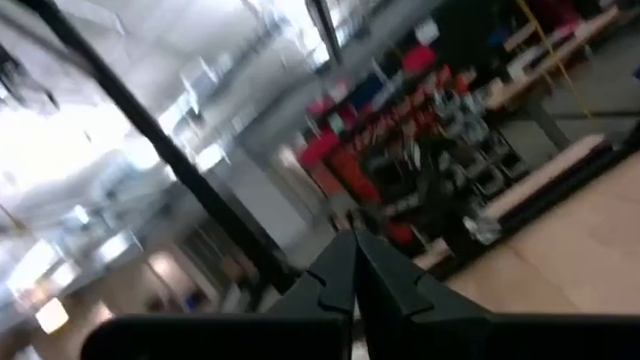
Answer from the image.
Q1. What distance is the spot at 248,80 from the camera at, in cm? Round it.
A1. Looks like 436 cm.

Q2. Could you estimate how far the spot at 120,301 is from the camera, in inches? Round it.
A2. It's 188 in away.

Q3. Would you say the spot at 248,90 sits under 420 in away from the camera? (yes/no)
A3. Yes.

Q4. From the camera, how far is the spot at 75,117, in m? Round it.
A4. Its depth is about 3.12 m.

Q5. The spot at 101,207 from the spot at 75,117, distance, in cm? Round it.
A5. ~158 cm

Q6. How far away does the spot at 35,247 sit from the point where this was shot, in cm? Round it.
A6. 382 cm.

